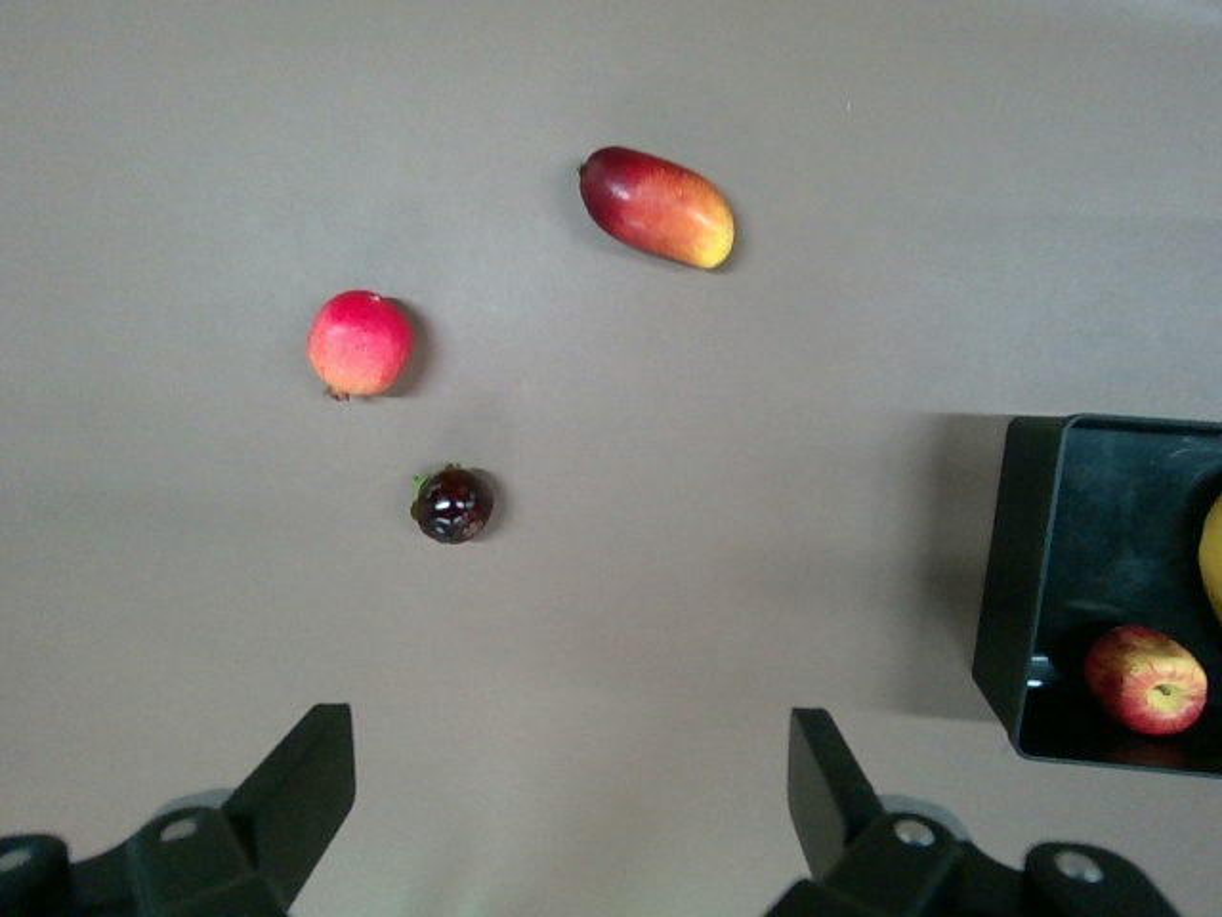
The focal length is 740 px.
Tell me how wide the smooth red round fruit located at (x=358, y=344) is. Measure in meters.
Roughly 0.067 meters
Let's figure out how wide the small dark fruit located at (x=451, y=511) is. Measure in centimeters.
Roughly 6.1 centimeters
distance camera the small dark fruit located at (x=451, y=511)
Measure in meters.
Roughly 0.571 meters
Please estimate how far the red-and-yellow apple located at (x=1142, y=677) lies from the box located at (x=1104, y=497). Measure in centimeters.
Roughly 13.6 centimeters
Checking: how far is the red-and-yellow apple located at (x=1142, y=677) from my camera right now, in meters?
Roughly 0.522 meters
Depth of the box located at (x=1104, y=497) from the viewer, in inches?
Roughly 22.6 inches
